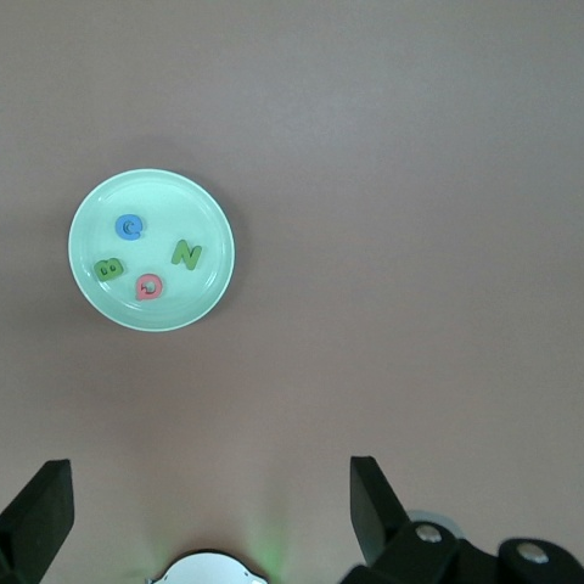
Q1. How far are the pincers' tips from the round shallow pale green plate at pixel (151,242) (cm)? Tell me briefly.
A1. I estimate 45.0 centimeters.

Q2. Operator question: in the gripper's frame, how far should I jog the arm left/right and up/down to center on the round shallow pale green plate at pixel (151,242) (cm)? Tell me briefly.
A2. Go 9.8 centimeters to the left and 7.4 centimeters up.

